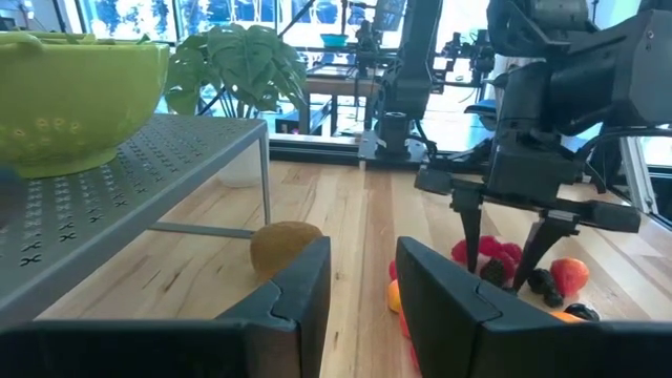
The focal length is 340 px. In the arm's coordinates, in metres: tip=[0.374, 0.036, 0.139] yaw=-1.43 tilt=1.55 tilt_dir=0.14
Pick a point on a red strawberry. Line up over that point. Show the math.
Red strawberry: at (511, 250)
Going straight down, the gripper lands: below the image
Gap right in the image ≈ 0.170 m
Gap up in the image ≈ 0.211 m
Image right, in the arm's axes = (cos(yaw), sin(yaw)) = (cos(-1.43), sin(-1.43)) = (0.140, -0.990)
Image up, in the arm's axes = (-sin(yaw), cos(yaw)) = (0.990, 0.140)
Move = gap right × image right + gap up × image up = 0.170 × (0.140, -0.990) + 0.211 × (0.990, 0.140) = (0.233, -0.139) m
Target = tip + move = (0.374, 0.036) + (0.233, -0.139) = (0.607, -0.103) m
Distance to move = √(0.233² + (-0.139)²) = 0.271 m
Lined up to begin with (within 0.02 m)? 0.271 ≥ 0.02, so no
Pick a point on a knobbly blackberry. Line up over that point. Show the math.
Knobbly blackberry: at (494, 272)
Going straight down, the gripper lands: below the image
Gap right in the image ≈ 0.142 m
Gap up in the image ≈ 0.183 m
Image right, in the arm's axes = (cos(yaw), sin(yaw)) = (cos(-1.43), sin(-1.43)) = (0.140, -0.990)
Image up, in the arm's axes = (-sin(yaw), cos(yaw)) = (0.990, 0.140)
Move = gap right × image right + gap up × image up = 0.142 × (0.140, -0.990) + 0.183 × (0.990, 0.140) = (0.201, -0.115) m
Target = tip + move = (0.374, 0.036) + (0.201, -0.115) = (0.575, -0.079) m
Distance to move = √(0.201² + (-0.115)²) = 0.232 m
Lined up to begin with (within 0.02 m)? 0.232 ≥ 0.02, so no
